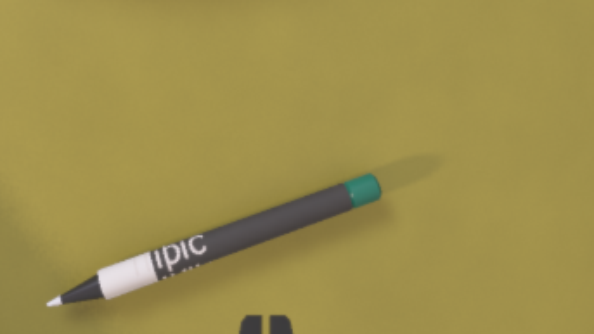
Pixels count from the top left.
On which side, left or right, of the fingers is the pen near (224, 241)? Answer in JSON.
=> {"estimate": "left"}
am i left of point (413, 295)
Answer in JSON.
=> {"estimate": true}
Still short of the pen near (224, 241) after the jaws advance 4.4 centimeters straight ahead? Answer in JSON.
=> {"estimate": true}
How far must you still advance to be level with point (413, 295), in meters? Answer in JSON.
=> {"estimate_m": 0.086}
